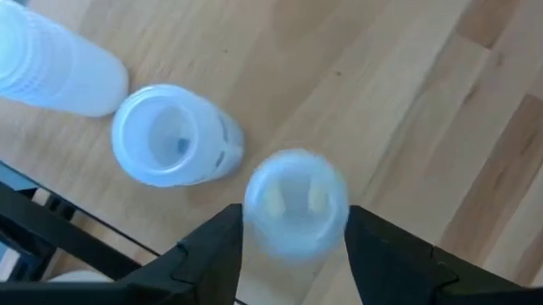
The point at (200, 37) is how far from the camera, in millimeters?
about 161 millimeters
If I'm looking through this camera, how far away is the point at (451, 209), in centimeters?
about 29.2 centimeters
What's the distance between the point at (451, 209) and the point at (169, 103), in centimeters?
about 28.3 centimeters
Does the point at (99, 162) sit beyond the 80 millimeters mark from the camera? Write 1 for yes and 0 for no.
1
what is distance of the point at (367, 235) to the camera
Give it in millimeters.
about 86 millimeters
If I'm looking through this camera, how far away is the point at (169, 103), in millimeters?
about 98 millimeters
